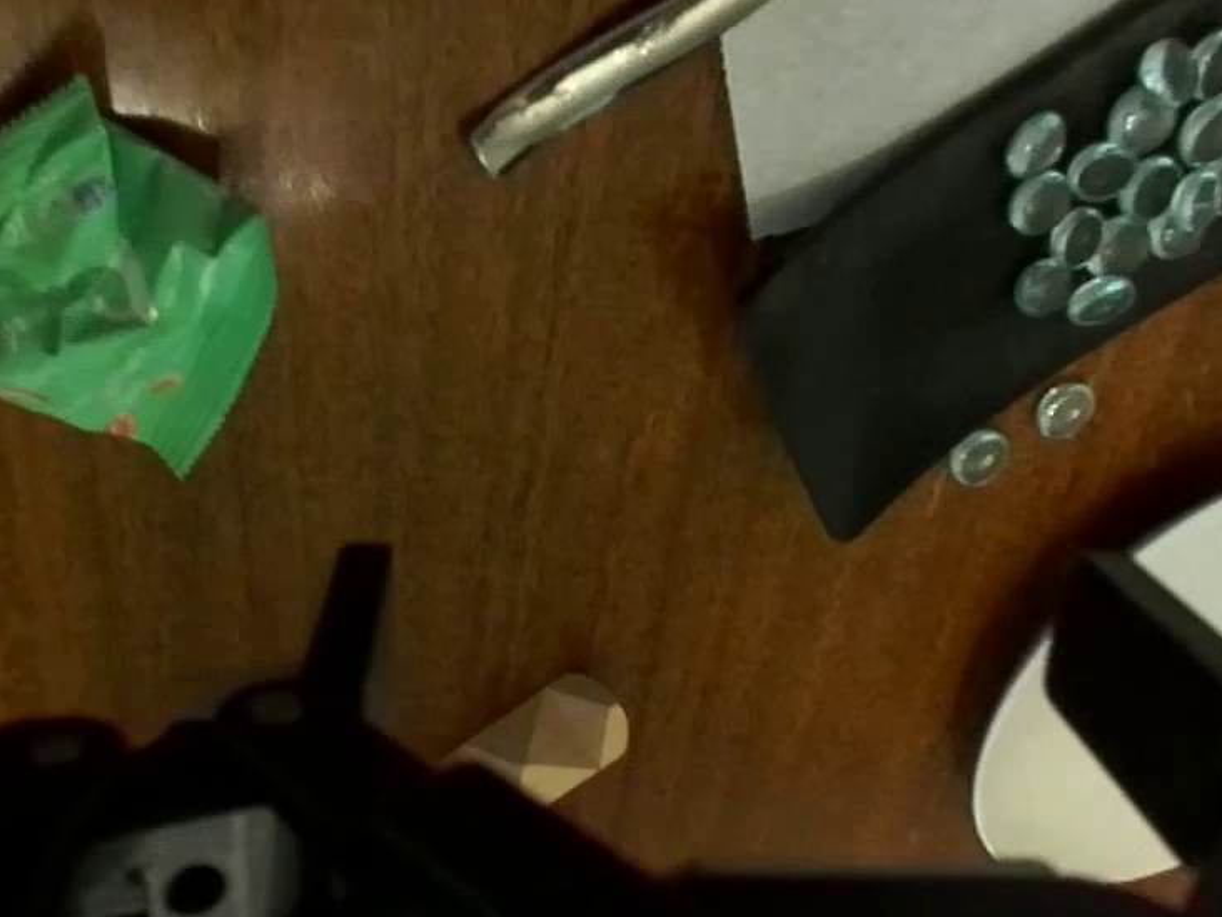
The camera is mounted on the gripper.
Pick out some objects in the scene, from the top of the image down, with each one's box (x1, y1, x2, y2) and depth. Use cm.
- clear glass bead: [1139, 38, 1199, 107]; 33.0 cm
- clear glass bead: [1107, 87, 1177, 155]; 33.8 cm
- clear glass bead: [1003, 112, 1068, 180]; 33.6 cm
- clear glass bead: [1067, 142, 1137, 202]; 34.4 cm
- clear glass bead: [1118, 157, 1184, 220]; 34.9 cm
- clear glass bead: [1008, 170, 1073, 237]; 34.5 cm
- clear glass bead: [1050, 207, 1103, 264]; 35.3 cm
- clear glass bead: [1085, 215, 1150, 276]; 35.8 cm
- clear glass bead: [1013, 259, 1075, 319]; 36.1 cm
- clear glass bead: [1067, 276, 1137, 327]; 36.4 cm
- clear glass bead: [948, 429, 1010, 488]; 40.8 cm

